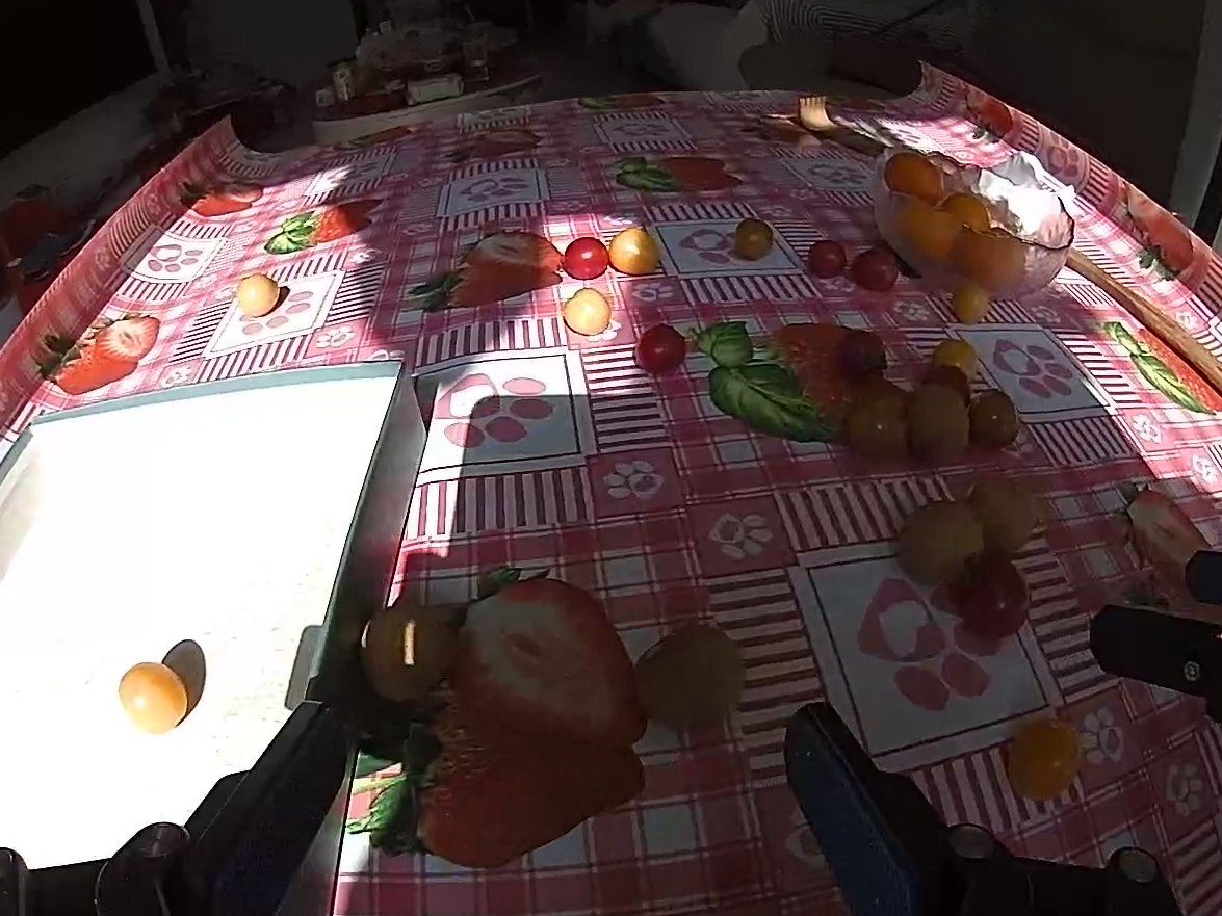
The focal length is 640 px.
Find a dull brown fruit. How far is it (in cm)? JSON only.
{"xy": [935, 408], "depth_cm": 19.3}
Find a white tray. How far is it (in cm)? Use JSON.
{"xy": [138, 525], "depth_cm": 21.8}
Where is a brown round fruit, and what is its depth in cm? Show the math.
Pixel: (693, 676)
Opposite edges: (637, 687), (744, 669)
Size in pixels = sqrt((744 - 637)**2 + (687 - 669)**2) = 109 px
Real size ~ 2.7 cm
Depth = focal length * real size / size in pixels = 640 * 2.7 / 109 = 15.9 cm
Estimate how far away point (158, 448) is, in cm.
23.2
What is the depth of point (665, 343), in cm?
23.7
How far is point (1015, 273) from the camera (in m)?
0.241
